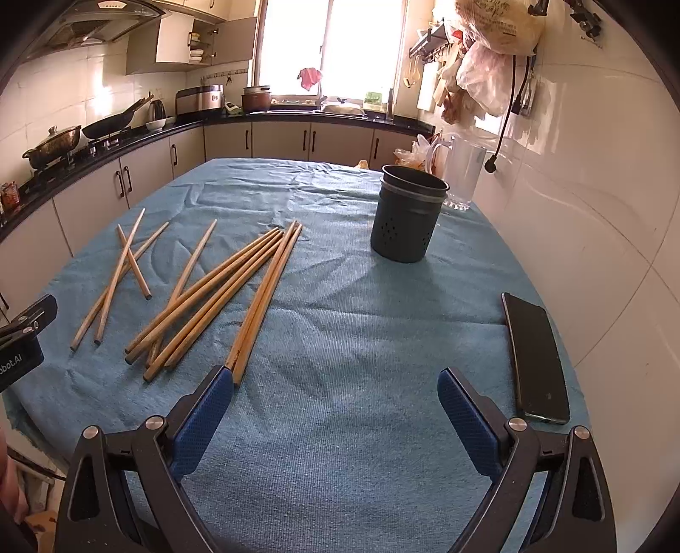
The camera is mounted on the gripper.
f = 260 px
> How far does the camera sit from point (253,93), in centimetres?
about 140.2 cm
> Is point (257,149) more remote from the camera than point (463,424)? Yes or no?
yes
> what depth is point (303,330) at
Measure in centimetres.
about 21.5 cm
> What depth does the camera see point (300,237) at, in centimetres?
about 32.5 cm
